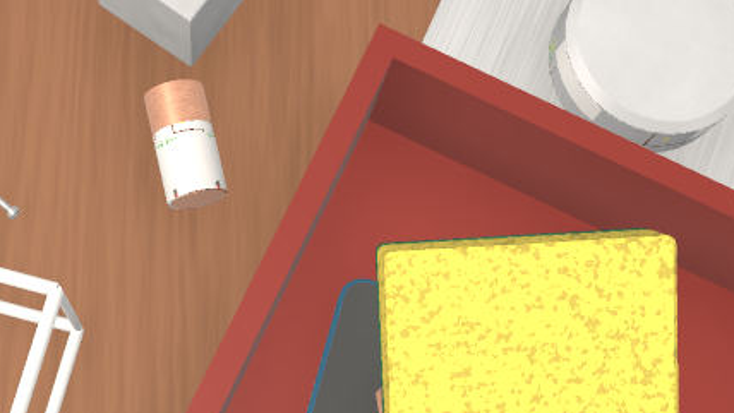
Straight-line distance, the surface at (x=374, y=132) to the surface at (x=721, y=297): 6.6 inches.
In camera coordinates, the battery at (x=186, y=144) has a depth of 20.1 inches.
In this image, the surface at (x=721, y=297) is behind the sponge at (x=527, y=331) by roughly 4.1 inches.
The distance from the camera to the surface at (x=355, y=125) is 18.5 inches.
Going straight from the sponge at (x=527, y=331) to the battery at (x=186, y=144) covers 6.5 inches.
Measured from the camera, the surface at (x=427, y=285) is 17.2 inches away.
Taking depth into account, the surface at (x=355, y=125) and the surface at (x=460, y=233) are 3.7 inches apart.
The surface at (x=374, y=132) sits 21.5 inches from the camera.
